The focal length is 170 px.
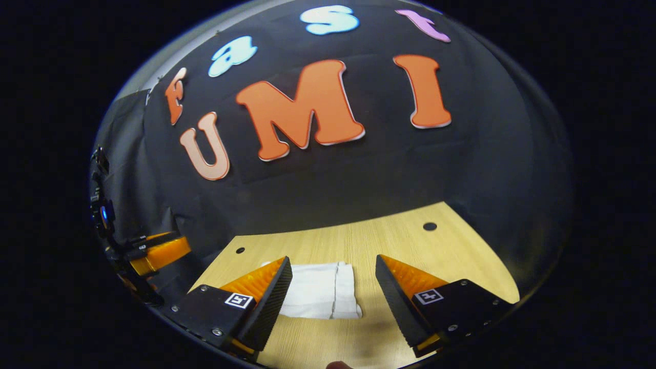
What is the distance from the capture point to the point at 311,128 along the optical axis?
47.2 centimetres

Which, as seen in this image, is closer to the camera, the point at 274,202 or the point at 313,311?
the point at 313,311

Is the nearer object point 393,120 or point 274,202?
point 393,120

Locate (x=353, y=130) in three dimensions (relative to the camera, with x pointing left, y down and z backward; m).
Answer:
(-0.074, -0.202, -0.470)

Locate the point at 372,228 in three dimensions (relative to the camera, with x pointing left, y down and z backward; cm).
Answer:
(-16.2, 17.2, -58.6)

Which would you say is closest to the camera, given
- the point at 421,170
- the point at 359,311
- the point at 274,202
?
the point at 359,311

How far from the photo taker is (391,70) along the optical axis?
34.8 centimetres

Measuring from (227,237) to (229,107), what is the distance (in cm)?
75.6

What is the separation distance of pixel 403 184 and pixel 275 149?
475 mm

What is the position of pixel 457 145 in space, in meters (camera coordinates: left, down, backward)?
(-0.479, -0.181, -0.455)

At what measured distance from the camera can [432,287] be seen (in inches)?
2.88

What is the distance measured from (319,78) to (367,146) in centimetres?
28.7

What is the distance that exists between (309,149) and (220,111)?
38.5cm

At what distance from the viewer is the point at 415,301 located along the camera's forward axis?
63mm

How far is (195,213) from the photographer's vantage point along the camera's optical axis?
26.74 inches

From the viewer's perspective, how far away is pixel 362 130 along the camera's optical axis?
1.534ft

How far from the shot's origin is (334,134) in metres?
0.480

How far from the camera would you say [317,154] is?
521mm

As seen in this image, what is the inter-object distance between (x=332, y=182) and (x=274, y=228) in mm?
395

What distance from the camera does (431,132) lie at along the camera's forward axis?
0.445 meters

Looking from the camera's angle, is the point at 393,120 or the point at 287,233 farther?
the point at 287,233

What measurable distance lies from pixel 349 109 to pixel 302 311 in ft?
2.075

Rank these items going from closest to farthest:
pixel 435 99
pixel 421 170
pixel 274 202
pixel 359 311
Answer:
pixel 359 311
pixel 435 99
pixel 421 170
pixel 274 202
